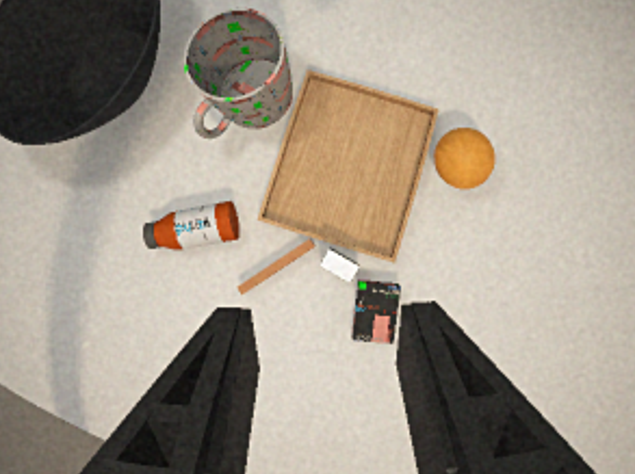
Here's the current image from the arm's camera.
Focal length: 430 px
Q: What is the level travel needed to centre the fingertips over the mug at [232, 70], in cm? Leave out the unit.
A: 20.8
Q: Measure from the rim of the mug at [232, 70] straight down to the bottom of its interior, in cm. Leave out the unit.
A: 11.2
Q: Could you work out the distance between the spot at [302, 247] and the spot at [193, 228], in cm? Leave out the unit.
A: 11.7
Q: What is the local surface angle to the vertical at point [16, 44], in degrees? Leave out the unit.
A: 23
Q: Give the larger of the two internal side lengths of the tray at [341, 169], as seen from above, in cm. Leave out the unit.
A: 16.8
